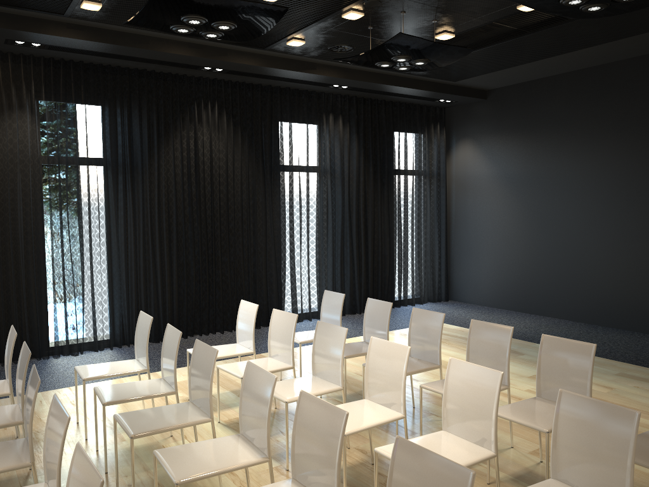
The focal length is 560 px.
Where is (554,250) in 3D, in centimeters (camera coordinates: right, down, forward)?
(350, 10, 856)

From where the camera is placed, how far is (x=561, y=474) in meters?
2.56

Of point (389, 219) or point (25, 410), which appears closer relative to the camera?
point (25, 410)

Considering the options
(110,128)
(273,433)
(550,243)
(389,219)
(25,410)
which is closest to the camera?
(25,410)

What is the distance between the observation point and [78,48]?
20.4 feet

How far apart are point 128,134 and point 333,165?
3.07 m

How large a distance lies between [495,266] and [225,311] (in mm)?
4615

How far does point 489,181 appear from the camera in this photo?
950 centimetres

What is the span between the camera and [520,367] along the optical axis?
19.7 feet

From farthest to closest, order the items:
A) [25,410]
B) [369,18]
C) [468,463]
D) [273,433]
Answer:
[369,18]
[273,433]
[25,410]
[468,463]

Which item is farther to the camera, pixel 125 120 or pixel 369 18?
pixel 125 120

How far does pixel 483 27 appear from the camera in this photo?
20.3 ft

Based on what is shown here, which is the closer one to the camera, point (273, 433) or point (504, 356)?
point (504, 356)

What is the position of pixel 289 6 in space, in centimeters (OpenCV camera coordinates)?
(-34, -230, 547)

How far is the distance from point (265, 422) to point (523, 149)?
7.38m

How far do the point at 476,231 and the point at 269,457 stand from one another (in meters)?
7.64

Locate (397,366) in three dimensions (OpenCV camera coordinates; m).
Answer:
(0.45, 0.76, 3.48)

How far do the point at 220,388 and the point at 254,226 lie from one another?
2.98m

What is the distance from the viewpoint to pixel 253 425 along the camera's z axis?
3.01 metres

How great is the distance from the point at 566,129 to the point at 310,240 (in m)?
4.14

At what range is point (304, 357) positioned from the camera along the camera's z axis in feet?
21.3

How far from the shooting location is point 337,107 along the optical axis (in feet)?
28.5

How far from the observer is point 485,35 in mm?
6506
